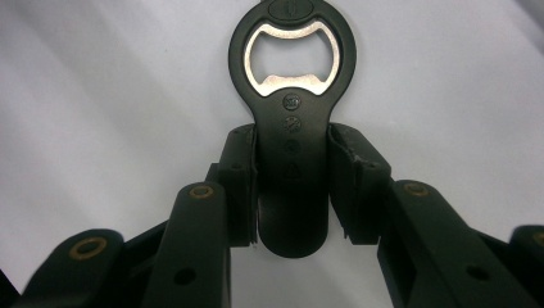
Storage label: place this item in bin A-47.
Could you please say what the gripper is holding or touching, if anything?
The gripper is holding a black bottle opener by its handle.
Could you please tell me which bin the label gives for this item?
Bin A-47
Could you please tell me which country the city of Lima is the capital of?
Lima is the capital of Peru.
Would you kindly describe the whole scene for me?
A black bottle opener with a metal-lined opening is seen against a plain, pale grey surface. Two dark, jointed gripper fingers reach in from the bottom of the photo, one on either side of its handle. Soft shadows fall across the background.
Please compute the straight-line distance between the point at x=244, y=180 and the black bottle opener at x=293, y=128. I need it in cm.
2.6 centimetres
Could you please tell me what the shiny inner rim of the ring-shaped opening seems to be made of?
Silvery metal
What's the depth of the point at x=308, y=140 in this frame (cm)?
9.0 centimetres
